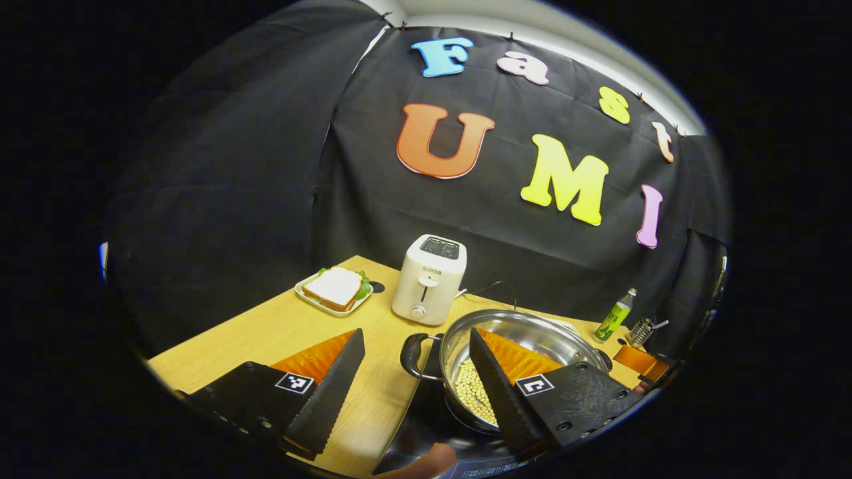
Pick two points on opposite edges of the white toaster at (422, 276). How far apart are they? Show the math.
Real size: about 11.2 cm
Opposite edges: (401, 270), (458, 288)
Apparent size = sqrt((458 - 401)^2 + (288 - 270)^2) = 60 px
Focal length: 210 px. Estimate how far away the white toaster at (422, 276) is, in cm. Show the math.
Depth = focal length * real size / apparent size = 210 * 11.2 / 60 = 39.2 cm
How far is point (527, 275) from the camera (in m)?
0.651
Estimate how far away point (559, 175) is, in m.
0.589
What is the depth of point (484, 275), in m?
0.676
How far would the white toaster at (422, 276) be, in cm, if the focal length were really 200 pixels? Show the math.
Depth = focal length * real size / apparent size = 200 * 11.2 / 60 = 37.3 cm
